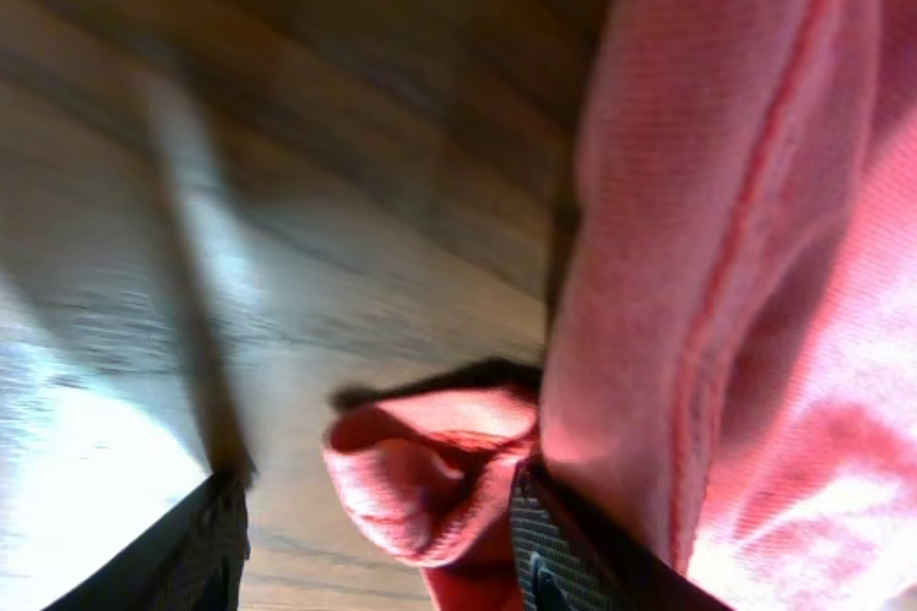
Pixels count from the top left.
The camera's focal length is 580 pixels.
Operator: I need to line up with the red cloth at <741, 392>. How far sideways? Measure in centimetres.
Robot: Close to 5.6 centimetres right.
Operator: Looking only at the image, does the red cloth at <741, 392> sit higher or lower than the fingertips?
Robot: The red cloth at <741, 392> is higher in the image.
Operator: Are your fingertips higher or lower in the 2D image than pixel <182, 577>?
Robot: The fingertips are higher in the 2D image.
